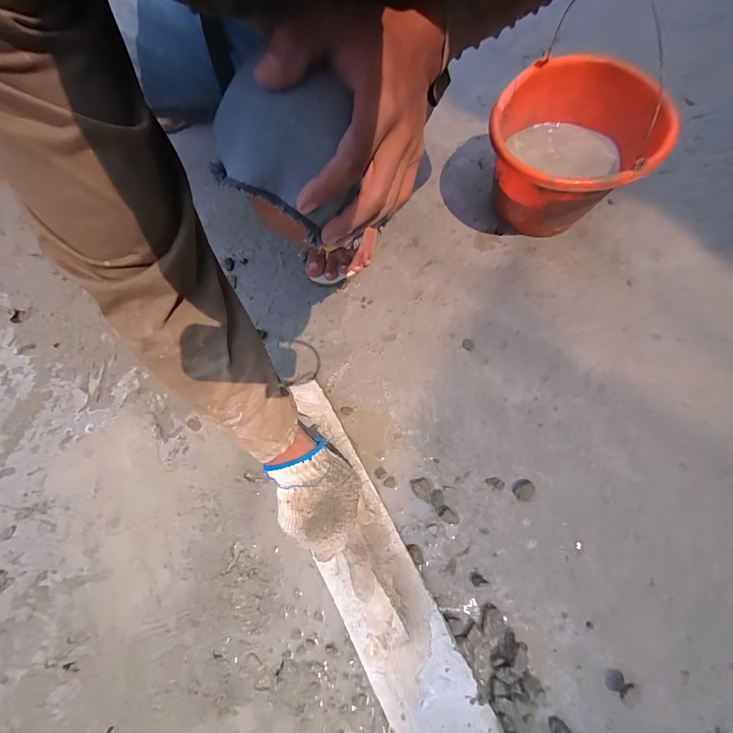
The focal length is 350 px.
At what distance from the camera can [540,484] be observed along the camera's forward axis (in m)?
0.51

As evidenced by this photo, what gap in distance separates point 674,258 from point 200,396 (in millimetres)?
771

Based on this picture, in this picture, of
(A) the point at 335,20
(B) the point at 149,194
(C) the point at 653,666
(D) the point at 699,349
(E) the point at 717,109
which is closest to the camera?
(A) the point at 335,20

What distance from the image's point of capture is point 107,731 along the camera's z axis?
0.44 metres

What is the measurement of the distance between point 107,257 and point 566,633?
25.75 inches

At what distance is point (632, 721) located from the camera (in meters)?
0.43

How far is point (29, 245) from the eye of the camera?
0.67 meters

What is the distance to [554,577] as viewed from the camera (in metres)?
0.48

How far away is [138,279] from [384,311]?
15.21 inches

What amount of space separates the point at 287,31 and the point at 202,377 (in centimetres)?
24.9

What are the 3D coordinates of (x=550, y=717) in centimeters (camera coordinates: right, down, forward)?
(22.6, 42.9, 43.0)

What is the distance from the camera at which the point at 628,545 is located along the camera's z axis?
0.48 m

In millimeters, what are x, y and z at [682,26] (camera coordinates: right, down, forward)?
(705, -760, 785)

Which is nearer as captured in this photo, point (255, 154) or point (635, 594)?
point (255, 154)

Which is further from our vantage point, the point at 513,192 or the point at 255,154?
the point at 513,192

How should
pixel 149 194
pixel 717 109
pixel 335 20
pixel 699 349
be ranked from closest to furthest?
pixel 335 20 → pixel 149 194 → pixel 699 349 → pixel 717 109

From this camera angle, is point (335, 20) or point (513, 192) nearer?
point (335, 20)

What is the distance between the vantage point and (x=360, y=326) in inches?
22.97

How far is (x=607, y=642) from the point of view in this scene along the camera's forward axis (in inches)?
17.85

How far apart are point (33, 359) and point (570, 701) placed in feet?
3.10

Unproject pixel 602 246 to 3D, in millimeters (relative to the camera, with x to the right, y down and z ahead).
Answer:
(420, -214, 625)

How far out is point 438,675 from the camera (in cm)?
43.0

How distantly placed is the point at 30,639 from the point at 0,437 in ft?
0.99
